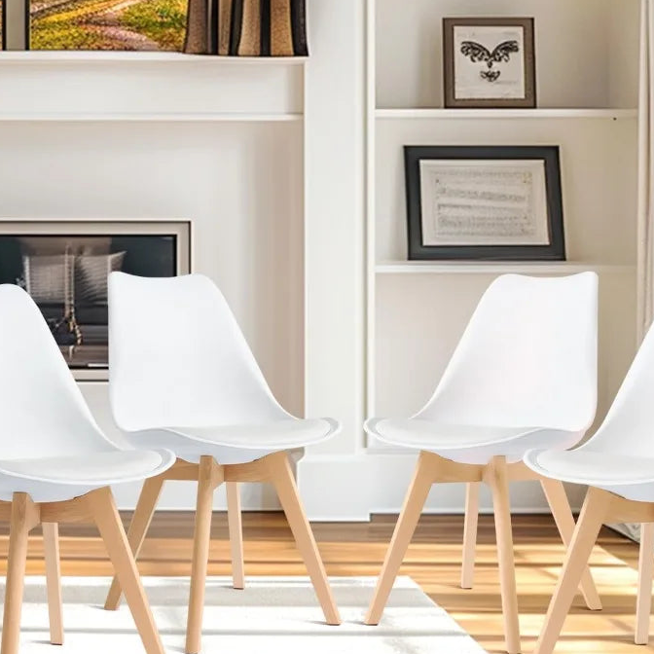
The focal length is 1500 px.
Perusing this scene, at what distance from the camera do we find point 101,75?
16.1 ft

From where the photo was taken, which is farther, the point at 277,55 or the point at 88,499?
the point at 277,55

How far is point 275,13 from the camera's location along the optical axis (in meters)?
4.77

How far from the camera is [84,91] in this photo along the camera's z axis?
4.90m

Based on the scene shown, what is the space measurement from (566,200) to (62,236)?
1.73 m

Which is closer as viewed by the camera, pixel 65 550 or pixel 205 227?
pixel 65 550

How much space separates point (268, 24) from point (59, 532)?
172cm

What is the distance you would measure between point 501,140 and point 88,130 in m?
1.41

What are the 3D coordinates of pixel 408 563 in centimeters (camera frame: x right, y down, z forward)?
(23, 67, 423)

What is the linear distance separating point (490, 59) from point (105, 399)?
175 cm

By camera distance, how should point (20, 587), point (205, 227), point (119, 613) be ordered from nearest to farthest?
point (20, 587)
point (119, 613)
point (205, 227)

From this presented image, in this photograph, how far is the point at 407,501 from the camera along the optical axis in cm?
349

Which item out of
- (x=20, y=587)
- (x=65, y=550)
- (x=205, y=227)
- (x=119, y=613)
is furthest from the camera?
(x=205, y=227)

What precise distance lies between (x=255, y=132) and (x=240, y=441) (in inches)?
77.0

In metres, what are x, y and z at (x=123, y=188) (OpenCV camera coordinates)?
(-0.69, -0.47, 5.14)

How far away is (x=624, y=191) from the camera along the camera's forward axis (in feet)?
17.0

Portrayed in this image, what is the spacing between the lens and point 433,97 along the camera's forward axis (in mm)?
5169

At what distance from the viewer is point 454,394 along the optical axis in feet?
12.6

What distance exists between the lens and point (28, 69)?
4877mm

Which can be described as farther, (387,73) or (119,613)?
(387,73)

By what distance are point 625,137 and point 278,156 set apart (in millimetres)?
1191

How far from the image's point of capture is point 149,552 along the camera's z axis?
4367 millimetres

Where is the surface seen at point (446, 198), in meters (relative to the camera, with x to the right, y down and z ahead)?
(0.40, -0.44, 5.10)
